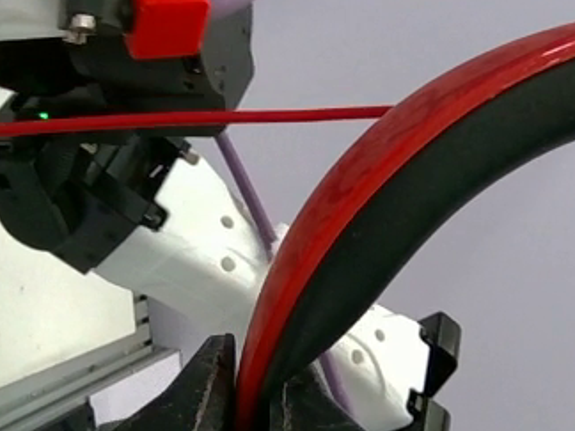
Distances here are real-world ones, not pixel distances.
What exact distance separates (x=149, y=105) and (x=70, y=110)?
0.042 m

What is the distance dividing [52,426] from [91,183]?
0.461 metres

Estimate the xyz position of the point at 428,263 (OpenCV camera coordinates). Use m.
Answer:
(0.153, 0.053, 0.759)

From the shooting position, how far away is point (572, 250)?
71.0 cm

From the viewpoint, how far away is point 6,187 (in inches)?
11.56

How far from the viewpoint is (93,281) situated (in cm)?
76.8

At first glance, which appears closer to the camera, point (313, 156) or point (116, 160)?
point (116, 160)

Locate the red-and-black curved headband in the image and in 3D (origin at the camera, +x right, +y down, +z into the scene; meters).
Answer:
(527, 87), at (0.034, -0.018, 0.100)

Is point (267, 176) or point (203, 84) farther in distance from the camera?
point (267, 176)

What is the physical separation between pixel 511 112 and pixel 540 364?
2.272 ft

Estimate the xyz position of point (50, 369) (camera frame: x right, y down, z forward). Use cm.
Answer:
(-24.1, 15.7, 69.4)

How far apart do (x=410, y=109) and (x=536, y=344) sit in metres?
0.684

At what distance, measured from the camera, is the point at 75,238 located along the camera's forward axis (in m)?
0.317

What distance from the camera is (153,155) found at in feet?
1.074

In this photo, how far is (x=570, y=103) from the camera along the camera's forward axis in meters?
0.101

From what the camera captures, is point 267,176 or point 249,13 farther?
point 267,176

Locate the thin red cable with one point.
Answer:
(87, 121)

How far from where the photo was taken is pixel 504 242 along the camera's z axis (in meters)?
0.732

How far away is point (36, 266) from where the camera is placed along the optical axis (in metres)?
0.685
